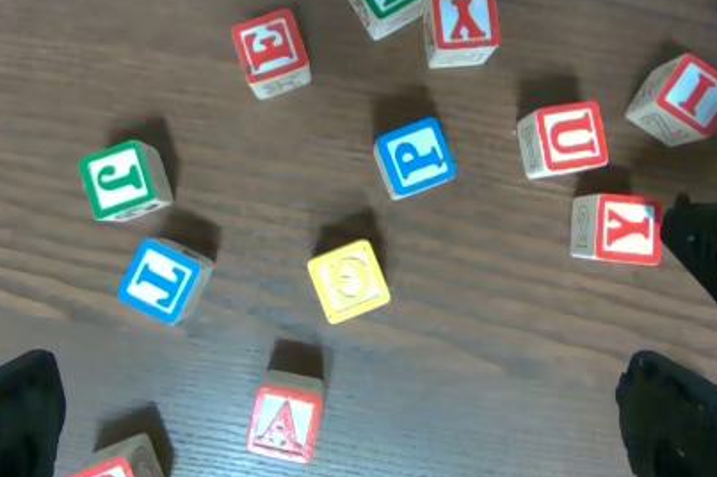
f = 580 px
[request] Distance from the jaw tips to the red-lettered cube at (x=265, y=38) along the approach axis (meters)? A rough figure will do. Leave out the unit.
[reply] 0.20
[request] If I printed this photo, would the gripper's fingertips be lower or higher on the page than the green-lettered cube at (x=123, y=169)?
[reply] lower
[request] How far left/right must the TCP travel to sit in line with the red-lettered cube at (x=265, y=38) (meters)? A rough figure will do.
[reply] 0.03 to the left
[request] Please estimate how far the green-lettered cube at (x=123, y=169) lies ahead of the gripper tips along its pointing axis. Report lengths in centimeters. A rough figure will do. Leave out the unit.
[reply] 17
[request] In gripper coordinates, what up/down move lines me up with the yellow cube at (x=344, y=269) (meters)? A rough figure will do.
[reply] 0.08 down
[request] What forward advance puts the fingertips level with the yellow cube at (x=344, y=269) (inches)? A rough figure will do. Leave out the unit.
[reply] 6
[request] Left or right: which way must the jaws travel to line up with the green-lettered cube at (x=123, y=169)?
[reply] left
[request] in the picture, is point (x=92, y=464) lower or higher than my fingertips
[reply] lower
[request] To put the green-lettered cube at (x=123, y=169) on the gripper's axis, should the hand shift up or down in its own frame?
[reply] down
